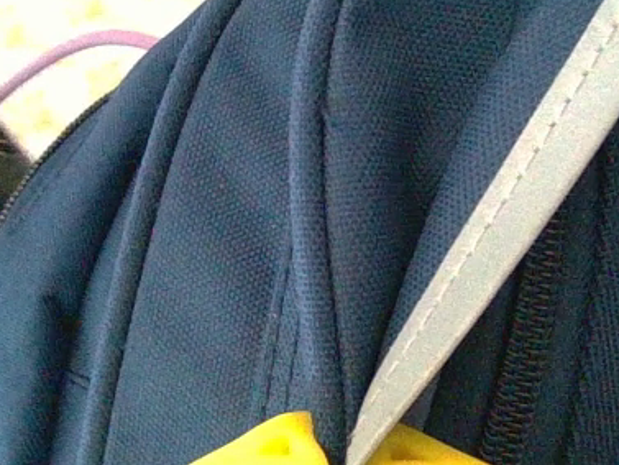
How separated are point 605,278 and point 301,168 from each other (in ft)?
0.169

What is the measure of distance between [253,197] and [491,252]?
0.042 m

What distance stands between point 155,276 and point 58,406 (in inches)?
1.81

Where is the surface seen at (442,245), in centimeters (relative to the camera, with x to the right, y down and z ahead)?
(1.7, 0.2, 8.1)

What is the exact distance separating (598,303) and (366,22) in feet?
0.182

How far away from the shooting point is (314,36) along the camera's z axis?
87 millimetres

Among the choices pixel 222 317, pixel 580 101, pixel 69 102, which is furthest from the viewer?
pixel 69 102

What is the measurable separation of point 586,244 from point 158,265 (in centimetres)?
6.9

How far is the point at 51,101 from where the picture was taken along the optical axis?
2.476ft

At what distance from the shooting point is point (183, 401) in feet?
0.350

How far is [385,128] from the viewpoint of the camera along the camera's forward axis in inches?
3.45

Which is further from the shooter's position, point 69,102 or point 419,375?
point 69,102

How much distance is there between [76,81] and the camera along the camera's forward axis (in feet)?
2.505

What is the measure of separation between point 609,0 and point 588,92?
13mm

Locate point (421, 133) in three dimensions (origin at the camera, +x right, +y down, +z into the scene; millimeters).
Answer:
(16, -14, 90)

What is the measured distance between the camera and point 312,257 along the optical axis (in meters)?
0.083

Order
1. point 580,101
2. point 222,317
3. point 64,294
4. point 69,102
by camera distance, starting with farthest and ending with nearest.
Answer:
point 69,102
point 64,294
point 222,317
point 580,101

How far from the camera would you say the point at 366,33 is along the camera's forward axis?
0.088 m

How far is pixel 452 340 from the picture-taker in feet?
0.248

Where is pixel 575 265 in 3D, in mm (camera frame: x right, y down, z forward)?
(41, 5, 97)

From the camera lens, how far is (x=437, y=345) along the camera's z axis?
76mm

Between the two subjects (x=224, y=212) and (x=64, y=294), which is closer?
(x=224, y=212)
